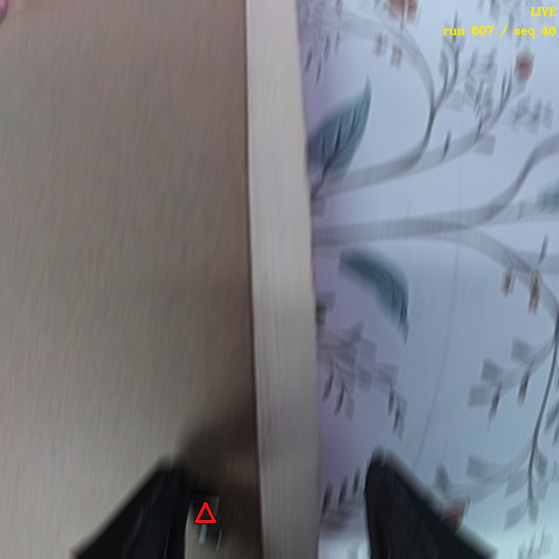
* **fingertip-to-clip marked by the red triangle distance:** 25 mm
